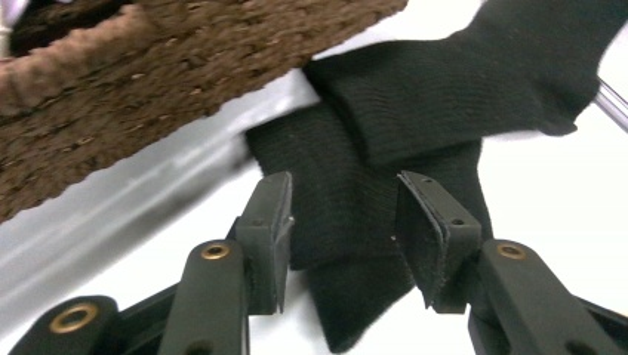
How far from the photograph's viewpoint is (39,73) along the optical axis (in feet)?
0.25

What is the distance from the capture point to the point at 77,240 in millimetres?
119

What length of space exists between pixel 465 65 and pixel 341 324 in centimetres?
14.2

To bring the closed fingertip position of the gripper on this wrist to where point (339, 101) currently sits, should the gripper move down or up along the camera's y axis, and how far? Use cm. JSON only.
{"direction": "up", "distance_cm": 4.2}

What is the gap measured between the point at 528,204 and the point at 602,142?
7.2cm

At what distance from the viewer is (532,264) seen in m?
0.06

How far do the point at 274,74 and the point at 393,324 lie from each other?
0.389 feet

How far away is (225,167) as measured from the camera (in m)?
0.14

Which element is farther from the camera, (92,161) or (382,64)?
(382,64)

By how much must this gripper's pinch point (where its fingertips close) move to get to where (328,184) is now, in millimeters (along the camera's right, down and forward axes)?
(-5, -5, 6)

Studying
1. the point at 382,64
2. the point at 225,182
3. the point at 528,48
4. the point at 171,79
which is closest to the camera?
the point at 171,79

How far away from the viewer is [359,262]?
0.11m

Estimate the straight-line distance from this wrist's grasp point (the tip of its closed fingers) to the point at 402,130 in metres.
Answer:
0.04

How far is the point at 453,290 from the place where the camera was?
74 millimetres

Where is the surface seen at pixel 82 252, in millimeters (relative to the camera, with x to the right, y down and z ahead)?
(-86, 28, 117)

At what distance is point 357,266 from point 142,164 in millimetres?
96

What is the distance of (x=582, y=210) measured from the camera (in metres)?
0.17

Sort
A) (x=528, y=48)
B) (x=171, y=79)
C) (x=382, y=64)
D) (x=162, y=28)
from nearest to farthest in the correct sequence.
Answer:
(x=162, y=28), (x=171, y=79), (x=382, y=64), (x=528, y=48)

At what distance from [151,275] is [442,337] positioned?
0.12 m

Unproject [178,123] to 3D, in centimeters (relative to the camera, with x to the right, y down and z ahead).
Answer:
(-5.6, -2.2, 13.1)

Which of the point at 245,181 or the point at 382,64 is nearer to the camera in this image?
the point at 245,181

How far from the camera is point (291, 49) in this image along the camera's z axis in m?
0.14

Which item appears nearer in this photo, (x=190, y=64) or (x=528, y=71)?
(x=190, y=64)

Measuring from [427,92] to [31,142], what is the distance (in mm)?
152

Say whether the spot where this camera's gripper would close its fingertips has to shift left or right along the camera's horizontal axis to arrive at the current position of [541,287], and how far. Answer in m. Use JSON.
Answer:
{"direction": "right", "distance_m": 0.032}

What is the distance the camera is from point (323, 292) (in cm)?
10.4

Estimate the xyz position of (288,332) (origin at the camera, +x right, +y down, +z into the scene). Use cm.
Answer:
(-1.0, 5.8, 12.0)
